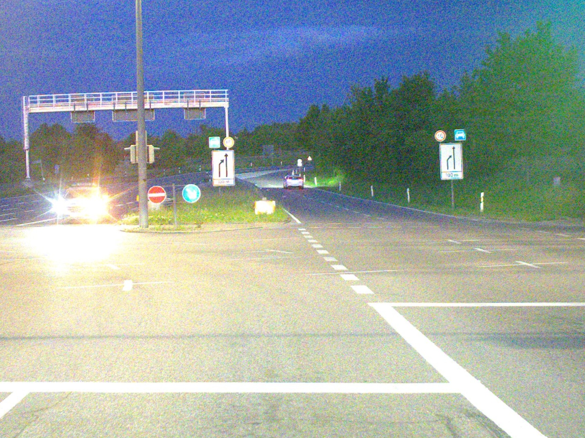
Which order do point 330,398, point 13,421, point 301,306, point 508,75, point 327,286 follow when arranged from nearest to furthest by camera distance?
1. point 13,421
2. point 330,398
3. point 301,306
4. point 327,286
5. point 508,75

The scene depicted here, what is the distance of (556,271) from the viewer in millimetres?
25656

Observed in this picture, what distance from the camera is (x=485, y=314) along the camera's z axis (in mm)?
17138

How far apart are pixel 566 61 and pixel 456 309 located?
191 ft

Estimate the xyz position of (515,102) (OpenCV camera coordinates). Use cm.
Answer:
(1201, -624, 7530)

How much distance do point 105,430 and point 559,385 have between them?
393cm

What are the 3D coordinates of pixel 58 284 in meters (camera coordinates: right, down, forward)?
(-3.74, 1.03, 22.27)

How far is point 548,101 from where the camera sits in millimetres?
74232

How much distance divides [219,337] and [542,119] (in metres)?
61.6

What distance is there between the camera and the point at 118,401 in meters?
10.1

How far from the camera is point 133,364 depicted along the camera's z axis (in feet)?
40.2

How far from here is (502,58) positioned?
7755cm

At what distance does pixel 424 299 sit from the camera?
19244 millimetres

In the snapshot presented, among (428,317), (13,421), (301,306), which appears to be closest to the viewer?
(13,421)

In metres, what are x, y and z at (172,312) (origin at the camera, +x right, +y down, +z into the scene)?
(-1.47, 1.15, 17.06)

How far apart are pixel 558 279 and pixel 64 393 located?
14.3 m

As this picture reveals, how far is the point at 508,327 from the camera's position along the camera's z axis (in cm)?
1547

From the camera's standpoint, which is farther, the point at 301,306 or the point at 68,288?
the point at 68,288

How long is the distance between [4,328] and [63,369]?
366 centimetres

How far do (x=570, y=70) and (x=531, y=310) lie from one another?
59775 mm

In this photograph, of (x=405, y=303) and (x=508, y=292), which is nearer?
(x=405, y=303)

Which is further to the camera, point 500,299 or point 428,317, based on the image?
point 500,299

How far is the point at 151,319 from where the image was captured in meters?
16.3
